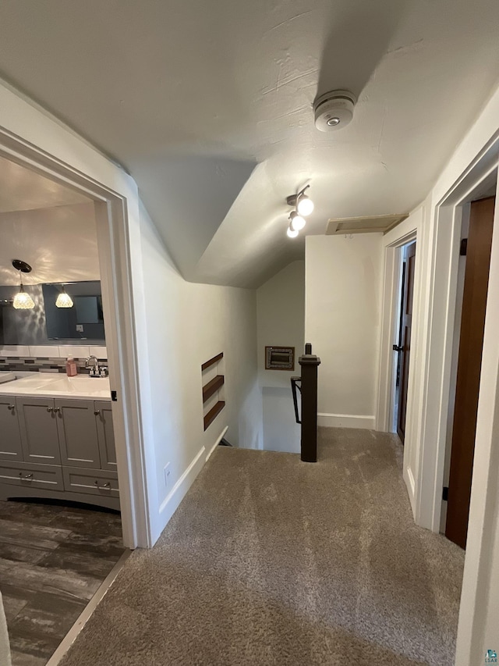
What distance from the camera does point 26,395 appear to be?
2023 millimetres

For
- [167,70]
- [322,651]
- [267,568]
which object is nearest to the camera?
[167,70]

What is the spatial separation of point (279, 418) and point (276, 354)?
1.32 meters

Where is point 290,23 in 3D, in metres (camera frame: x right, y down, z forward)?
(0.10, -0.74, 0.67)

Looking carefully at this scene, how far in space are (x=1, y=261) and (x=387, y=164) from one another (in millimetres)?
2948

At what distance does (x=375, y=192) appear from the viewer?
68.2 inches

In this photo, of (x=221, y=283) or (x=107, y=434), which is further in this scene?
(x=221, y=283)

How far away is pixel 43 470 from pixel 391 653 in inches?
92.9

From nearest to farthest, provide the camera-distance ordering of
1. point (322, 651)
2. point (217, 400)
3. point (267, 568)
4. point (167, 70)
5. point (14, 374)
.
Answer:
point (167, 70), point (322, 651), point (267, 568), point (14, 374), point (217, 400)

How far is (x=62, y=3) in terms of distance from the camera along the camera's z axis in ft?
2.02

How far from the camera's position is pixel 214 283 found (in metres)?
2.77

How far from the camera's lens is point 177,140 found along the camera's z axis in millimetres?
1119

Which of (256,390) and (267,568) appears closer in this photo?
(267,568)

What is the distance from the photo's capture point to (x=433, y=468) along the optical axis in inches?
65.0

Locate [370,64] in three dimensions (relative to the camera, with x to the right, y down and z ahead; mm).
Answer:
(339, -750, 783)

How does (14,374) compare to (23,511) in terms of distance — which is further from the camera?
(14,374)

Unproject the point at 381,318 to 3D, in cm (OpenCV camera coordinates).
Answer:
(134, -14, 284)

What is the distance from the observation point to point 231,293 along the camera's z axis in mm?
3514

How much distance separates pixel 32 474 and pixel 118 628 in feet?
4.62

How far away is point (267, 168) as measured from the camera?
4.42ft

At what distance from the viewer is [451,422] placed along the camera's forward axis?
1.58 m

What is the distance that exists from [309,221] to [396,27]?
1714 mm

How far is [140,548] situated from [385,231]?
3132 millimetres
